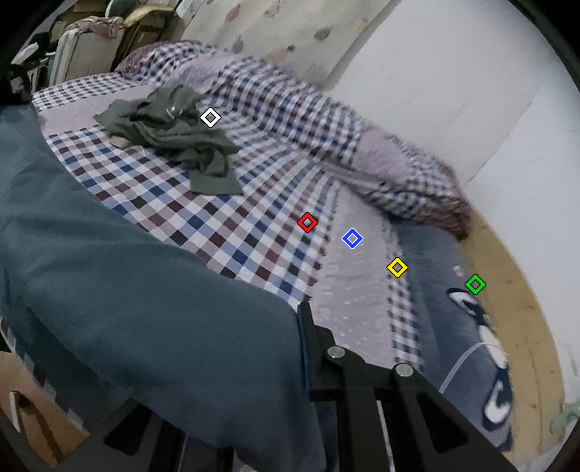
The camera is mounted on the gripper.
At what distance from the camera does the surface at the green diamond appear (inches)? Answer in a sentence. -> Measured from the camera, the surface at the green diamond is 23.9 inches away.
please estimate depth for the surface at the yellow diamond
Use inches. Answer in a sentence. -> The distance between the lens and the surface at the yellow diamond is 26.9 inches.
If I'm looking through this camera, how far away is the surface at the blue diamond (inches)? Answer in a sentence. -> From the look of it, the surface at the blue diamond is 24.0 inches from the camera.
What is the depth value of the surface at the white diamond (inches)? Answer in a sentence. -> The camera's distance to the surface at the white diamond comes out to 25.0 inches.
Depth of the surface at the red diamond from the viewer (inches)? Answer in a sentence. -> Relative to the camera, the surface at the red diamond sits at a depth of 20.8 inches.
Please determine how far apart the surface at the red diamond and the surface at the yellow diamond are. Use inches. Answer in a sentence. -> A straight line from the surface at the red diamond to the surface at the yellow diamond would be 14.8 inches long.
